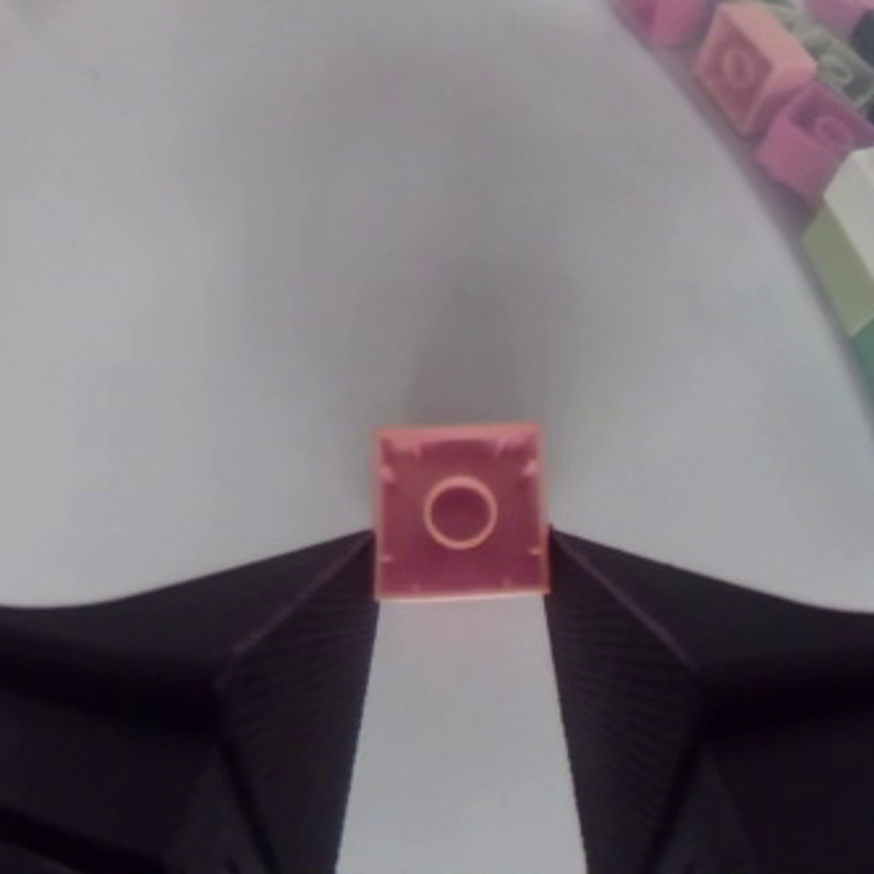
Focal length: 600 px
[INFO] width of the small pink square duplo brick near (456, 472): 0.03 m
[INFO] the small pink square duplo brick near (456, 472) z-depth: 0.10 m
